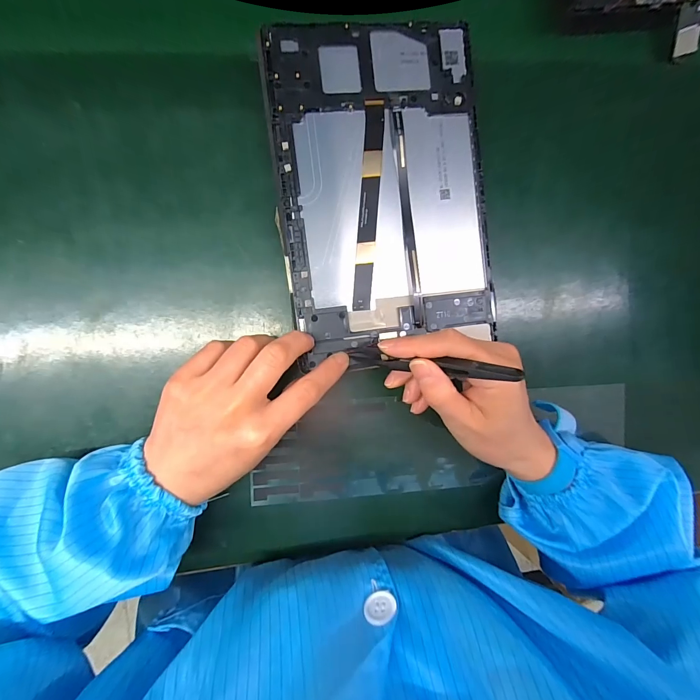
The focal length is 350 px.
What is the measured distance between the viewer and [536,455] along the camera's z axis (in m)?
0.241

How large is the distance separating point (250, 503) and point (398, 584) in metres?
0.126

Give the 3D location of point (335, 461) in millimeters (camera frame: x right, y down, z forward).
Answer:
(-12, 93, 289)

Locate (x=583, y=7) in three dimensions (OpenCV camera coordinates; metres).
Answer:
(0.190, -0.279, 0.283)

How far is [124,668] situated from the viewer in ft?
0.625

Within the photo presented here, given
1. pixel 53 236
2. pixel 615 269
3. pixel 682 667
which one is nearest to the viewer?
pixel 682 667

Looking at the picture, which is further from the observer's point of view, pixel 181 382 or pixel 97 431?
pixel 97 431

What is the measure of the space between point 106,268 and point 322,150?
0.591 ft

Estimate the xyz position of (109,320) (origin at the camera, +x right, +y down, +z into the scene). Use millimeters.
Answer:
(-179, -22, 260)

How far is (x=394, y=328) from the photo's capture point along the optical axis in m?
0.261

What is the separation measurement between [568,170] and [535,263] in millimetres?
89

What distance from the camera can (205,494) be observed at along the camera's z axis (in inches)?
8.88

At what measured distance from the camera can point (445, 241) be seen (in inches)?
10.42

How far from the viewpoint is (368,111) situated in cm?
25.3

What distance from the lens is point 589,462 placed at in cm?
25.6

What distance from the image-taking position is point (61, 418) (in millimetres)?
258

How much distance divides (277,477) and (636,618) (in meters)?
0.256

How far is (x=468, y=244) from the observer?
267 mm

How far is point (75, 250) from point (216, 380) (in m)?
0.157

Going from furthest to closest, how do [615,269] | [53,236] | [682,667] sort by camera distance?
[615,269], [53,236], [682,667]

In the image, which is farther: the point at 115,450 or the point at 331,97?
the point at 331,97

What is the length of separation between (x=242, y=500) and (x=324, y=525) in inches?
2.76

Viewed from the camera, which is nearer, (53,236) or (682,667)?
(682,667)
